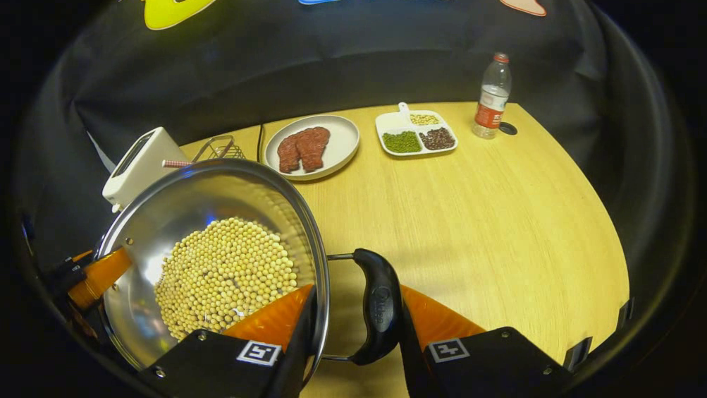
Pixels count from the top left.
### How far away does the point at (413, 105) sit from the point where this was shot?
Approximately 53.9cm.

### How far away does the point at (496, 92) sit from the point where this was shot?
Approximately 32.3cm.

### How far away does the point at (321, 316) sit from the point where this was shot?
Approximately 10.5cm.

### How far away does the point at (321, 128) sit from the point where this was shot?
Approximately 48.3cm.

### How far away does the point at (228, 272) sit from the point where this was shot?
Approximately 18.5cm.

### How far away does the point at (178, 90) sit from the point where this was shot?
Approximately 39.7cm.

